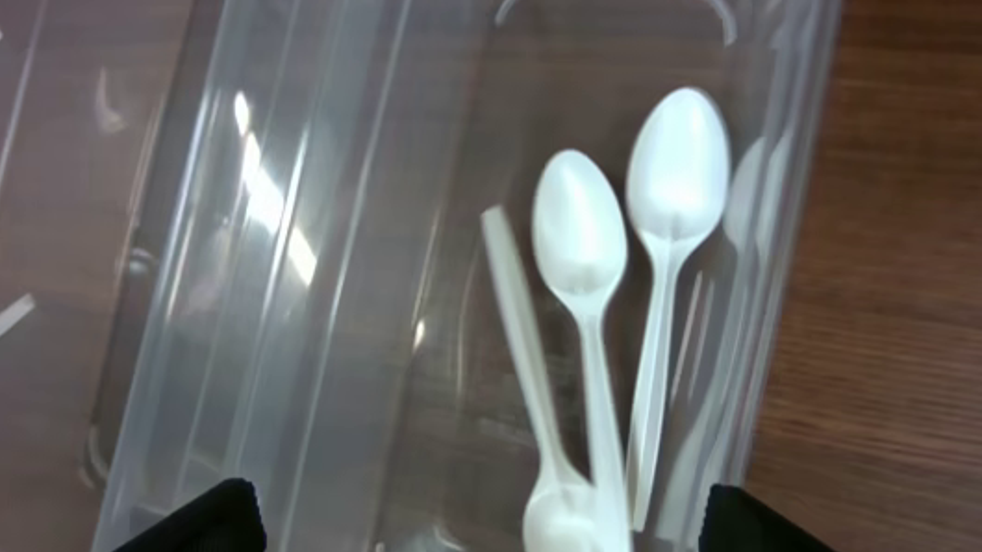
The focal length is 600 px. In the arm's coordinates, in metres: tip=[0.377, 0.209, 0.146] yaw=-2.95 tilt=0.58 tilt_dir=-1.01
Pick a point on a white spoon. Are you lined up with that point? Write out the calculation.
White spoon: at (677, 184)
Going straight down, the gripper lands at: (568, 418)
Offset right in the picture ≈ 0.044 m
Offset up in the picture ≈ 0.090 m
Picture right, in the arm's axes = (cos(yaw), sin(yaw)) = (cos(-2.95), sin(-2.95)) = (-0.982, -0.190)
Picture up, in the arm's axes = (-sin(yaw), cos(yaw)) = (0.190, -0.982)
Move = offset right × picture right + offset up × picture up = 0.044 × (-0.982, -0.190) + 0.090 × (0.190, -0.982) = (-0.026, -0.097) m
New position = tip + move = (0.377, 0.209) + (-0.026, -0.097) = (0.351, 0.112) m
Length of the move = √((-0.026)² + (-0.097)²) = 0.100 m
Lined up (within 0.02 m)? 0.100 ≥ 0.02, so no
